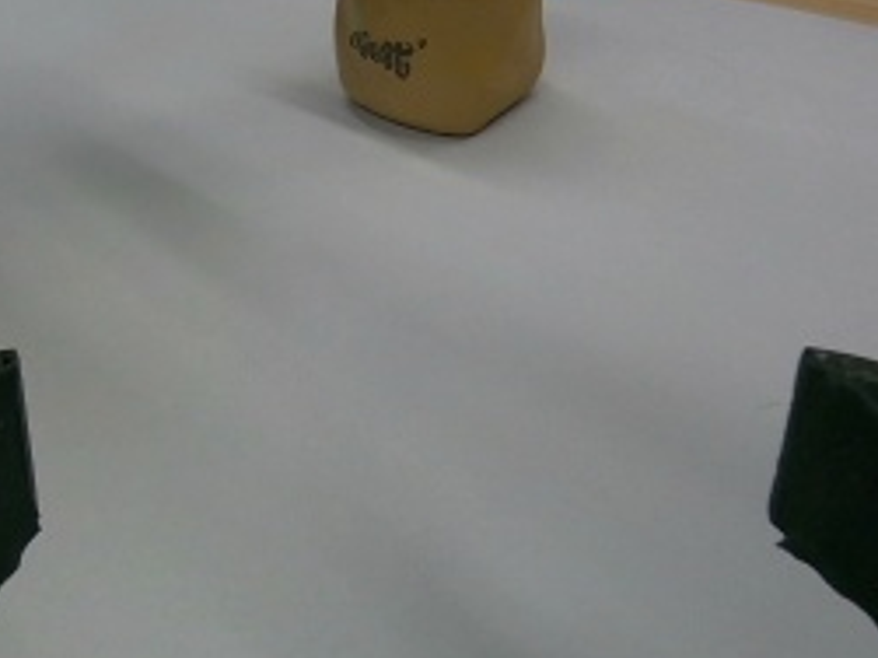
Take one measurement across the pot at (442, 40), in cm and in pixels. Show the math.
Real span: about 7.8 cm
Edge pixels: (337, 21), (540, 21)
Span in the image = 540 - 337 = 203 px
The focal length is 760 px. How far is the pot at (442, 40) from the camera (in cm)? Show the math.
Distance from the camera = focal length * real span / span in the image = 760 * 7.8 / 203 = 29.2 cm
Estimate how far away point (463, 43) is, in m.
0.274
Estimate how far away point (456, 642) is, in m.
0.157
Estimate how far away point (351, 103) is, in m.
0.333
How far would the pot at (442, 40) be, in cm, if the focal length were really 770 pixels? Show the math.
Distance from the camera = focal length * real span / span in the image = 770 * 7.8 / 203 = 29.6 cm
